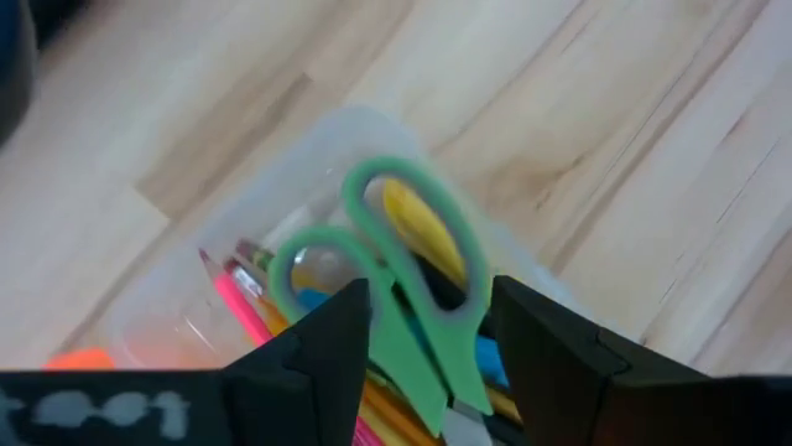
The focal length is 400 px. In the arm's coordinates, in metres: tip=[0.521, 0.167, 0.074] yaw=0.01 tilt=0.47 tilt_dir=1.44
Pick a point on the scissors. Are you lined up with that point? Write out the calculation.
Scissors: at (438, 373)
Going straight down, the gripper lands at: (416, 290)
Gap right in the picture ≈ 0.009 m
Gap up in the picture ≈ -0.033 m
Picture right, in the arm's axes = (cos(yaw), sin(yaw)) = (cos(0.01), sin(0.01)) = (1.000, 0.010)
Picture up, in the arm's axes = (-sin(yaw), cos(yaw)) = (-0.010, 1.000)
Move = gap right * picture right + gap up * picture up = 0.009 * (1.000, 0.010) + (-0.033) * (-0.010, 1.000) = (0.009, -0.033) m
New position = tip + move = (0.521, 0.167) + (0.009, -0.033) = (0.530, 0.134) m
Distance to move = sqrt(0.009^2 + (-0.033)^2) = 0.034 m
Lined up (within 0.02 m)? 0.034 >= 0.02, so no
